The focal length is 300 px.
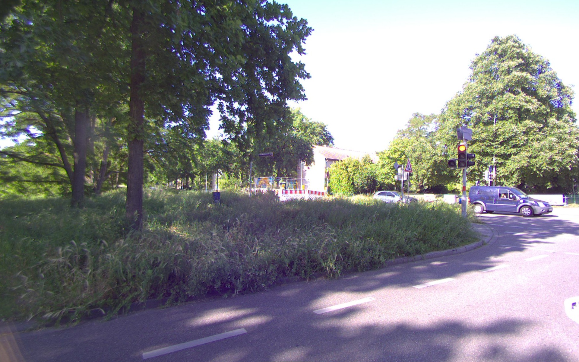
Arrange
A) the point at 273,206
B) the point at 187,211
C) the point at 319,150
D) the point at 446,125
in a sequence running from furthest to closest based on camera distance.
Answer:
the point at 319,150 > the point at 446,125 > the point at 273,206 > the point at 187,211

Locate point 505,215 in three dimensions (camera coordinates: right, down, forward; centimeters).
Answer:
(1203, 173, 1667)

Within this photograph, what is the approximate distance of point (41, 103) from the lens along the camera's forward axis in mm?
15628

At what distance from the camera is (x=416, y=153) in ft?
108

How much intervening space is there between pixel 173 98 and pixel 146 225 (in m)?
2.70

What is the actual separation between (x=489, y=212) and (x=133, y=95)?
20.5m

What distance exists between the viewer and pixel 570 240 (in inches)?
340

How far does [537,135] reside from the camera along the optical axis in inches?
1043

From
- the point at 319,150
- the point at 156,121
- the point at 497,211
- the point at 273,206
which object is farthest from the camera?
the point at 319,150

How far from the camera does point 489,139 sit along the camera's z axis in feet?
100

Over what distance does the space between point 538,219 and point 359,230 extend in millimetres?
12960

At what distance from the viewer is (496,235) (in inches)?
383

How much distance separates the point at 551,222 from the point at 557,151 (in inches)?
609

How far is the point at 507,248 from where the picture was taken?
7.65m

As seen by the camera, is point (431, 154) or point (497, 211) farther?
point (431, 154)

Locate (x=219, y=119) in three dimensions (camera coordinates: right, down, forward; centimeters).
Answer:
(-188, -161, 776)

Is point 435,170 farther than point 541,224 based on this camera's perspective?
Yes

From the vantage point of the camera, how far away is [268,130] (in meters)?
7.56

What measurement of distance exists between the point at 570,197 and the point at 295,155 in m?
25.6

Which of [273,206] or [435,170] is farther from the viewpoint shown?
[435,170]

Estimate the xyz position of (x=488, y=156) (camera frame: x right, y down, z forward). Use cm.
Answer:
(1937, -251, 2917)

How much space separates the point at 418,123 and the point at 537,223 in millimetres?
43881

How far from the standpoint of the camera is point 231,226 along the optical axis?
20.2 feet
